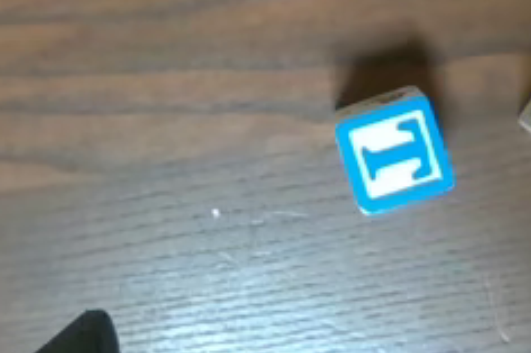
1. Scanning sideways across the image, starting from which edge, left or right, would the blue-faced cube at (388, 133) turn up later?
Left.
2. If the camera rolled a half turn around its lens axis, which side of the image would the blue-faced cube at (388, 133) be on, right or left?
Left.
